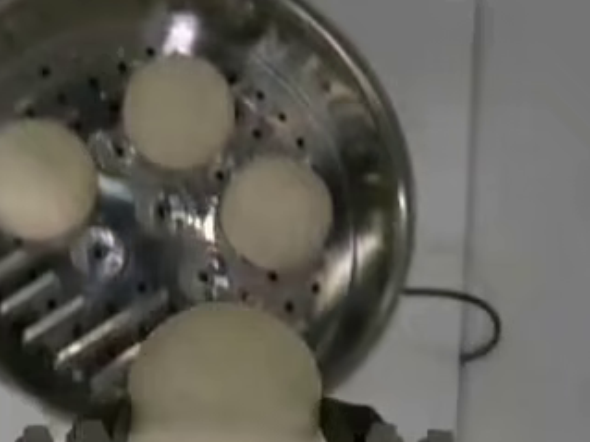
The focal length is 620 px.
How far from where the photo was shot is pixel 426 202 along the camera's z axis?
2.179 feet

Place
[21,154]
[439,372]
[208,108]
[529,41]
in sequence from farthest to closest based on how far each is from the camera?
[529,41]
[439,372]
[208,108]
[21,154]

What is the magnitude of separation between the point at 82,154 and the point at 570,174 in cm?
47.6

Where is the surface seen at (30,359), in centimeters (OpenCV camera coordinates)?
(-15.8, 8.2, 34.2)

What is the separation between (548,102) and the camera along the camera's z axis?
0.654 metres

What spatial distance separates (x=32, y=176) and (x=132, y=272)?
90mm

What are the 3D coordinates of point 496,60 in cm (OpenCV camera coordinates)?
(20.8, -16.8, 70.6)

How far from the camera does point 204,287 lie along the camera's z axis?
1.331 feet

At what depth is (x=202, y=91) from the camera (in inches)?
15.66

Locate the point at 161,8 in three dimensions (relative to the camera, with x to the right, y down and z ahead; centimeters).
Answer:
(-9.3, -14.7, 42.8)

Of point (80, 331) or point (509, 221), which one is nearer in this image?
point (80, 331)

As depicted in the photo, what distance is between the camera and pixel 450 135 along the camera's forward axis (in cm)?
70.0

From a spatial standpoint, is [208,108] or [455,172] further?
[455,172]

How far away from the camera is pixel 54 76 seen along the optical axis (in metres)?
0.408

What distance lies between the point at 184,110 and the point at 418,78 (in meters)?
0.385

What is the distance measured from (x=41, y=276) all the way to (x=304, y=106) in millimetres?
221

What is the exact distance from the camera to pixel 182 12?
0.433m

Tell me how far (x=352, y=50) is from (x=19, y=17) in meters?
0.209

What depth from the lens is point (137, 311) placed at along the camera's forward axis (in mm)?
383

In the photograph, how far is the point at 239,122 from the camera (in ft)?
1.477

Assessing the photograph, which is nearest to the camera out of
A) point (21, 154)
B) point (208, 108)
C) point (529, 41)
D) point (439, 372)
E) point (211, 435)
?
point (211, 435)

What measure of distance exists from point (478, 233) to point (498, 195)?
0.140 ft
